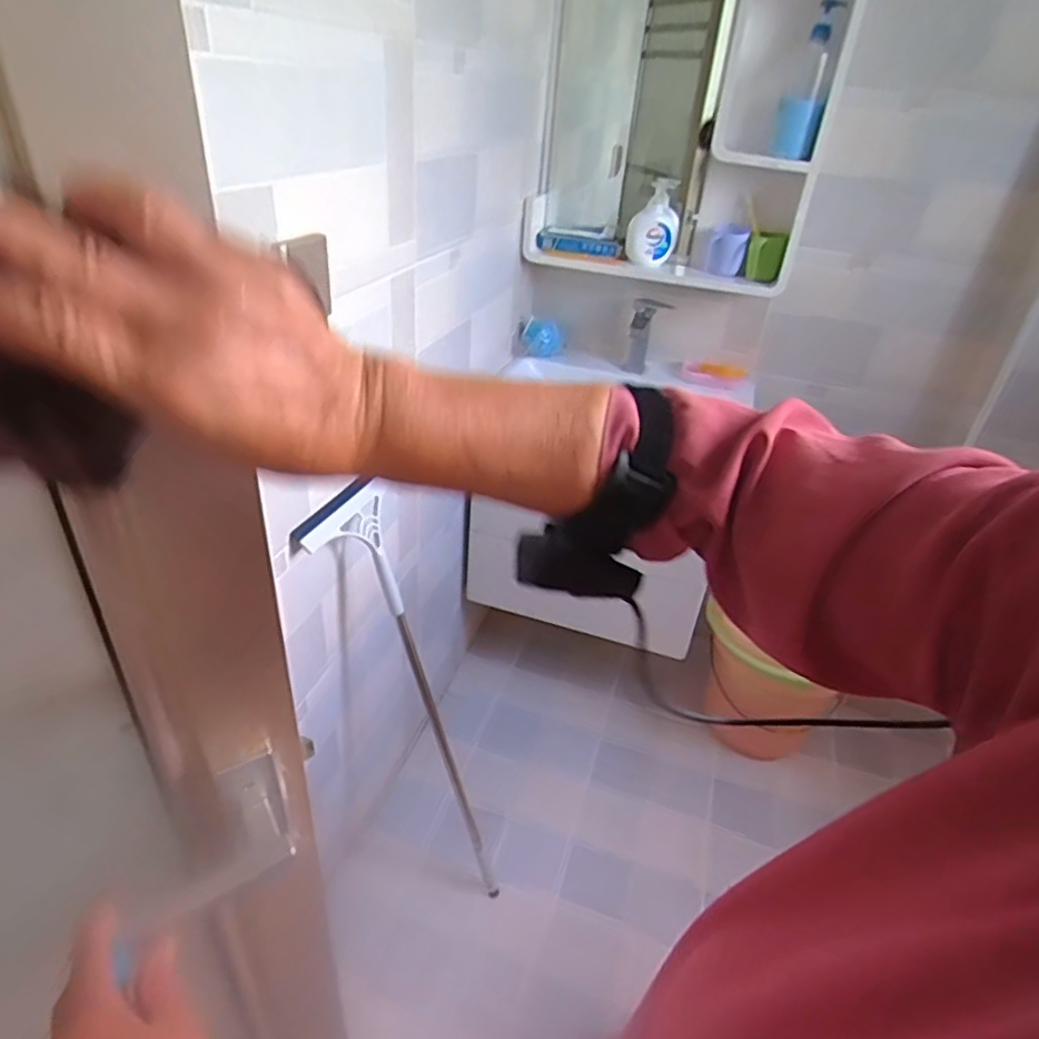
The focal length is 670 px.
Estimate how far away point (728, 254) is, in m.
1.59
